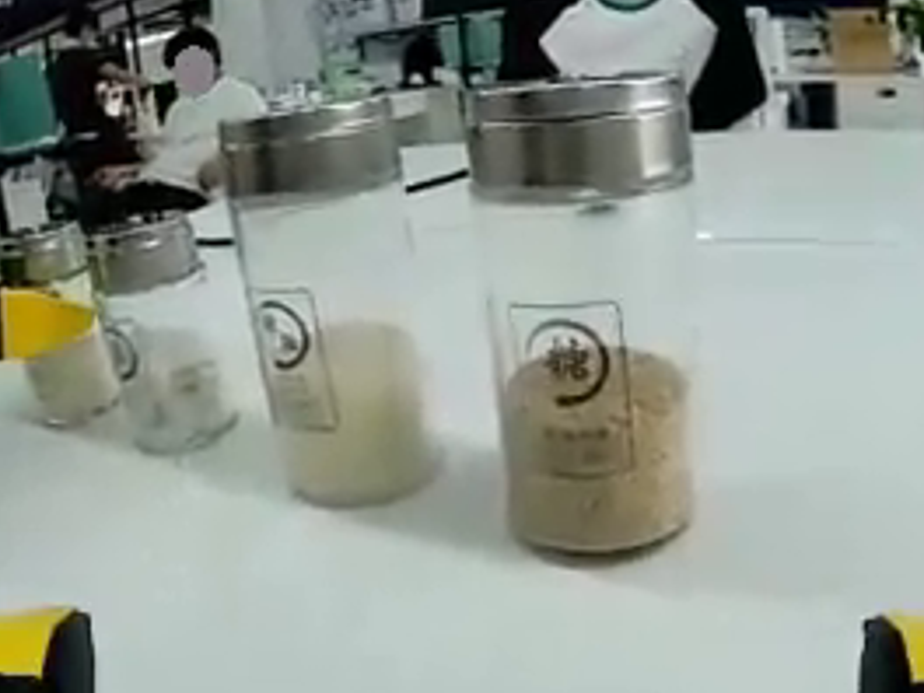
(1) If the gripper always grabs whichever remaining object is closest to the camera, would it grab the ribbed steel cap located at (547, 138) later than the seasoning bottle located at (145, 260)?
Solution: no
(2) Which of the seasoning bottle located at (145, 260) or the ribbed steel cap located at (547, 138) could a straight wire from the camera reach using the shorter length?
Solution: the ribbed steel cap
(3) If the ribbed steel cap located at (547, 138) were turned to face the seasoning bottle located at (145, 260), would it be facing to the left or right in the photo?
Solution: left
